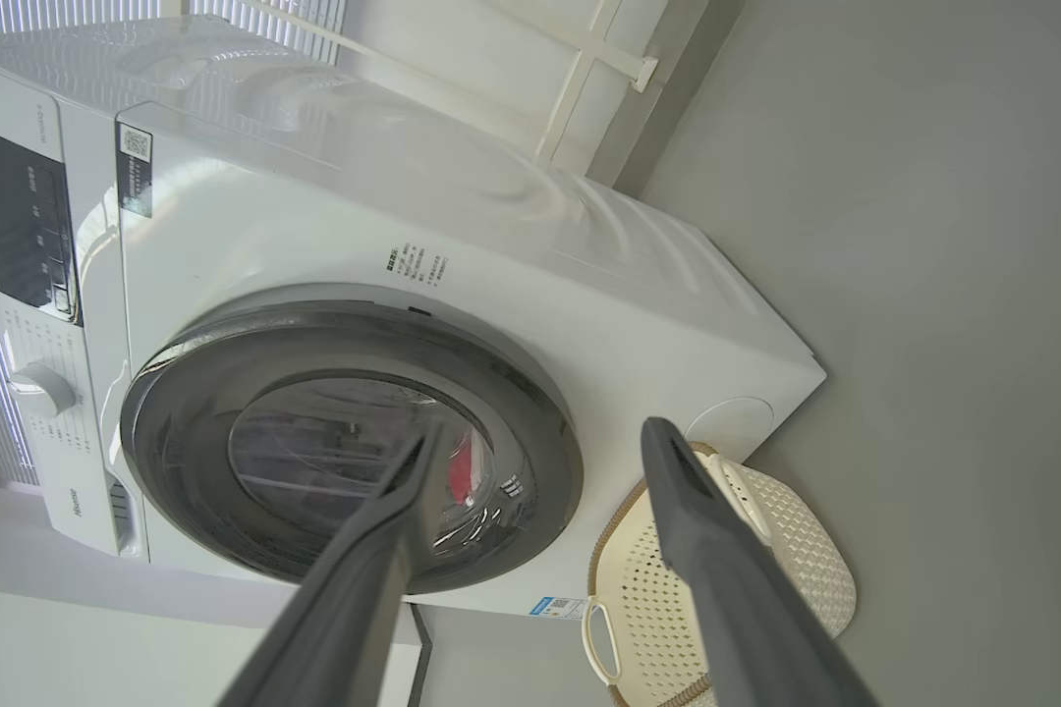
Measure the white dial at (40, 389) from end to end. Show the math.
Actual size: about 5.4 cm
Edges: (27, 365), (56, 416)
Size in the image = sqrt((56 - 27)^2 + (416 - 365)^2) = 59 px
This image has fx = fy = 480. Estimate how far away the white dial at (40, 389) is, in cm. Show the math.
Depth = focal length * actual size / size in the image = 480 * 5.4 / 59 = 43.9 cm
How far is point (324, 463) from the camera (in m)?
0.62
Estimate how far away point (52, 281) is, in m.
0.40
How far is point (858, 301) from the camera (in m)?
0.56
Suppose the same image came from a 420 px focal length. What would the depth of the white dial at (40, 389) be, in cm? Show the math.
Depth = focal length * actual size / size in the image = 420 * 5.4 / 59 = 38.4 cm
